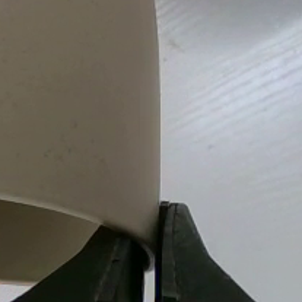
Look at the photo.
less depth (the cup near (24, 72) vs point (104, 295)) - Point (104, 295)
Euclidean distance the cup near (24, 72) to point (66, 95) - 0.010 meters
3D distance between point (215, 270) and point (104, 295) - 0.020 meters
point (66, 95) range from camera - 0.117 meters
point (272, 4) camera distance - 0.200 meters
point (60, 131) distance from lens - 0.113 meters
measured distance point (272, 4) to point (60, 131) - 0.117 meters
